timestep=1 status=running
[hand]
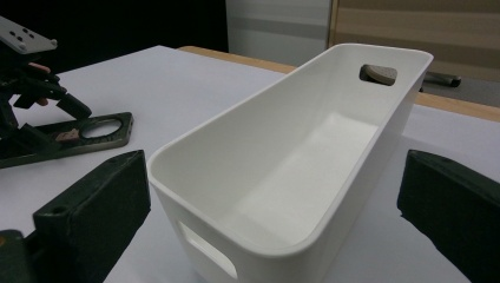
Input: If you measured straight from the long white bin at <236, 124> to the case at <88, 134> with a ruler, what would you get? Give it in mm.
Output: Around 258 mm, point to point.
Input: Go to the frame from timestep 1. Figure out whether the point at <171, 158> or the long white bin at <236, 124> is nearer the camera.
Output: The point at <171, 158> is closer.
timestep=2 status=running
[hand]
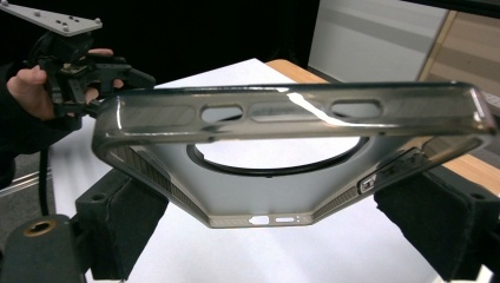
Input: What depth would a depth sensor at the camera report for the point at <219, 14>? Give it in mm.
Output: 1153 mm, roughly.
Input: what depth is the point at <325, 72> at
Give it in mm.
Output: The camera is 1799 mm from the point at <325, 72>.
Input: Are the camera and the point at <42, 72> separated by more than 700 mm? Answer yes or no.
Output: No.
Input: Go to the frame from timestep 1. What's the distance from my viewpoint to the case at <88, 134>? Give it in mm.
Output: Close to 345 mm.
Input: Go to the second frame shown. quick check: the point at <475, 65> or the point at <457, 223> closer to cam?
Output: The point at <457, 223> is closer.
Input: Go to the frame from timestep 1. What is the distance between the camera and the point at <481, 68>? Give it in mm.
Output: It's roughly 1081 mm from the lens.
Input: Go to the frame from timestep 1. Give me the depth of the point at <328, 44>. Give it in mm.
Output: It's 1452 mm away.
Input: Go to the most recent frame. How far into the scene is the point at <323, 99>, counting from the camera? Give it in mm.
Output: Close to 46 mm.
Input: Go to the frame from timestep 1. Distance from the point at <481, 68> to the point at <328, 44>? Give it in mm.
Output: It's about 696 mm.
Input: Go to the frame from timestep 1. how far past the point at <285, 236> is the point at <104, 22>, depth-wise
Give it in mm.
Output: My estimate is 871 mm.
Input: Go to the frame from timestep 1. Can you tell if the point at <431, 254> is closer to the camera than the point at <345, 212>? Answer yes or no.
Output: No.
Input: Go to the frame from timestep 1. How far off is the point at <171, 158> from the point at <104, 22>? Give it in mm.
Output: Looks like 1193 mm.
